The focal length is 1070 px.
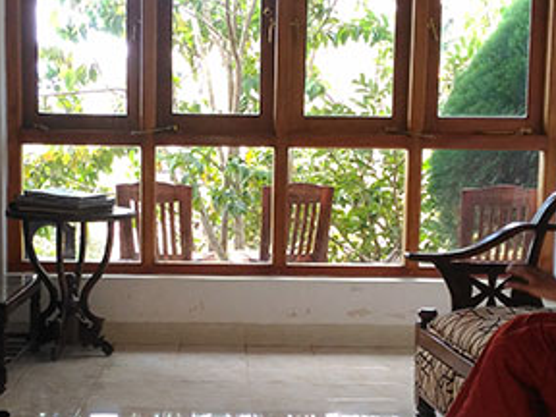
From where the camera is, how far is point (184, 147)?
569 cm

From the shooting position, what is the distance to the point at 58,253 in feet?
16.6

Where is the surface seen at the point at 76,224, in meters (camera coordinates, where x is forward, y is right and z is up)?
(5.58, -1.06, -0.09)

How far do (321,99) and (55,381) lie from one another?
2.13m

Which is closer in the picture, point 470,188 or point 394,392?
point 394,392

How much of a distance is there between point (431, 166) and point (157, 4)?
168 centimetres

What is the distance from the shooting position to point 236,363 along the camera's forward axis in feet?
16.7

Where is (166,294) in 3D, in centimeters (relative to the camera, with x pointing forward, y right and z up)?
(556, -58, -45)

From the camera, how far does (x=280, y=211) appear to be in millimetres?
5710

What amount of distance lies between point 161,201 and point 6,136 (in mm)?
883

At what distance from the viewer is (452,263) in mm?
4007

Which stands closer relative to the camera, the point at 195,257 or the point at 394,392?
the point at 394,392

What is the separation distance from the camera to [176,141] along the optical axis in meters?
5.65

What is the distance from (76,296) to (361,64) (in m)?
1.93

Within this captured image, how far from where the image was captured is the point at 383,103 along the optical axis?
576 centimetres

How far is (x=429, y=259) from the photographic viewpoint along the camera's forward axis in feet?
13.0

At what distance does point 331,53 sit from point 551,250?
5.27ft

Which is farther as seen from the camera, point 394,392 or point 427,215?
point 427,215

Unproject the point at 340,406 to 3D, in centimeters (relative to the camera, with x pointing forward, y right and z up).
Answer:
(426, 25, -79)

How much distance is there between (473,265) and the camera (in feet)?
13.2

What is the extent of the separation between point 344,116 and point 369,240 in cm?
68
